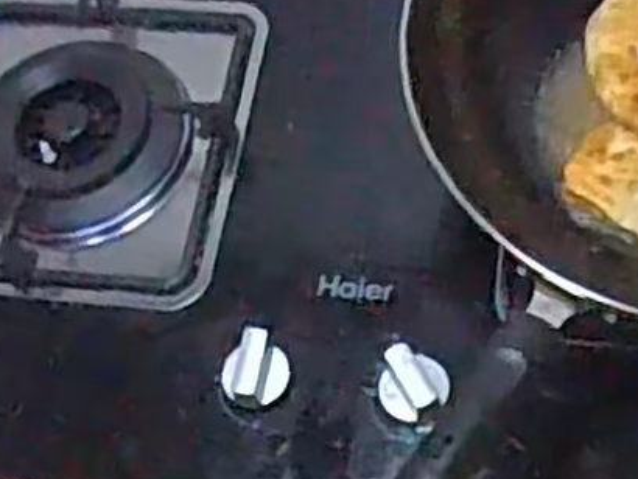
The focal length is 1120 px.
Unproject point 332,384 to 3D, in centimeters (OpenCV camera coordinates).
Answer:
(0.8, 8.3, 63.9)

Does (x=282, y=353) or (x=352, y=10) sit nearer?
(x=282, y=353)

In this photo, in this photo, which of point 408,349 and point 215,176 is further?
point 215,176

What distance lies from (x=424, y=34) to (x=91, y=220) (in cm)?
25.1

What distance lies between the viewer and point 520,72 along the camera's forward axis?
2.038ft

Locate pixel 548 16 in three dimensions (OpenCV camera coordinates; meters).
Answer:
(0.130, -0.127, 0.626)

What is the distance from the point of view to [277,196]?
70.8 centimetres

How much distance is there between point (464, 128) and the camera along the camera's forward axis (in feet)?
2.028

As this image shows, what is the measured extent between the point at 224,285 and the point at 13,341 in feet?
0.438

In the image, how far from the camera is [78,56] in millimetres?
778

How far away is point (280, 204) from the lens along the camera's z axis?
2.314ft

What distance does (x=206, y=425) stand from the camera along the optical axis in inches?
25.39

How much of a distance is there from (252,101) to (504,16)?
193 mm

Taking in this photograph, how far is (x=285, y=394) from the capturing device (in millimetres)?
640

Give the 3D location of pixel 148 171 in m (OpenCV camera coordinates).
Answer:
(-0.110, -0.044, 0.728)

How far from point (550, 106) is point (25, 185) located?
0.343 m

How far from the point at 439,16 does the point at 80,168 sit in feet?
0.865

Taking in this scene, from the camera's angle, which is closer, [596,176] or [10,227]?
[596,176]

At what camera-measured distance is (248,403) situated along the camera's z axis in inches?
25.11

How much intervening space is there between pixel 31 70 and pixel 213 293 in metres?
0.218

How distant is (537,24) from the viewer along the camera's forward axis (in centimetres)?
62.2
